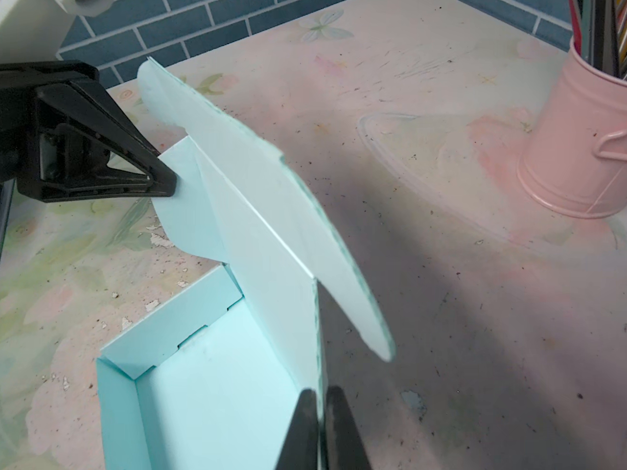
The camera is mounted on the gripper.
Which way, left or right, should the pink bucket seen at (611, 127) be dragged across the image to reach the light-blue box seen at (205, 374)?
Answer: left
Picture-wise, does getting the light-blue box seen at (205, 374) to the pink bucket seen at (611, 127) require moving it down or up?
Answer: up
